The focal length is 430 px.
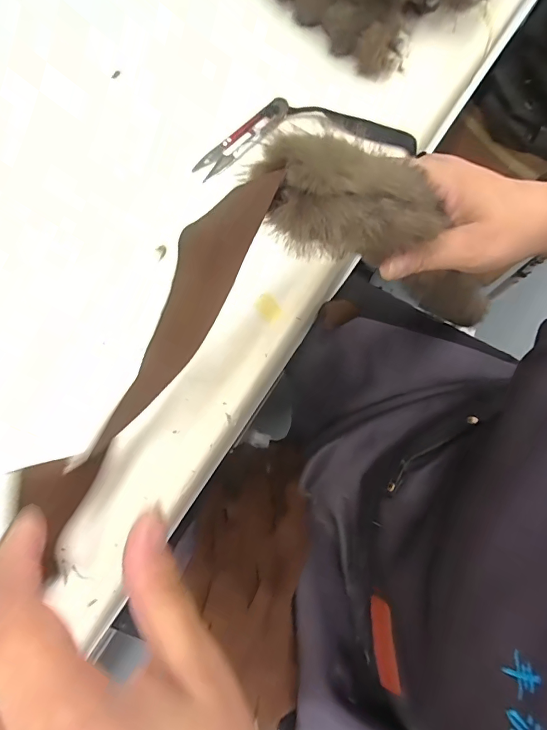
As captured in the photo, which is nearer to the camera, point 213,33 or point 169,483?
point 169,483

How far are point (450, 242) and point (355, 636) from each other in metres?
0.325

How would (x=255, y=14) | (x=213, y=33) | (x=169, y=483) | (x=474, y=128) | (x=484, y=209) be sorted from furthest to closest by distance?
1. (x=474, y=128)
2. (x=213, y=33)
3. (x=255, y=14)
4. (x=169, y=483)
5. (x=484, y=209)

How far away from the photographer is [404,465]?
0.358 meters

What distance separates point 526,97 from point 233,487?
0.792 m

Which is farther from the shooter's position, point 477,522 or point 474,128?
point 474,128

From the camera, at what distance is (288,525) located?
0.398 metres

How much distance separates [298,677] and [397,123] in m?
0.556

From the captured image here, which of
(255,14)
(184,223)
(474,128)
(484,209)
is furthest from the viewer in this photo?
(474,128)

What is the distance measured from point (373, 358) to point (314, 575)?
219mm

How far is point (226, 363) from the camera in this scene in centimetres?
31.5

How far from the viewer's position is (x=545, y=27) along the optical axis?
68.1cm

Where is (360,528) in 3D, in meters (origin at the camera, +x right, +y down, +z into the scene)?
(0.083, 0.156, 0.413)

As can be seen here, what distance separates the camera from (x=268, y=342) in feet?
1.076

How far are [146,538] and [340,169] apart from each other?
0.157m

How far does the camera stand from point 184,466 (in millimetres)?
308

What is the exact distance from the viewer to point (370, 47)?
368mm

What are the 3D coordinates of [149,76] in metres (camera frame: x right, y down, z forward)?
(-0.163, -0.380, 0.567)

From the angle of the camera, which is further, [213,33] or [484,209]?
[213,33]

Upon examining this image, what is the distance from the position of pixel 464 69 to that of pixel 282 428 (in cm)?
43.4

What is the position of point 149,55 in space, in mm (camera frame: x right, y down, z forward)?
(-158, -393, 548)

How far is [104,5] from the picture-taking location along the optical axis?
526 mm

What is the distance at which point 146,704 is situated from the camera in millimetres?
124
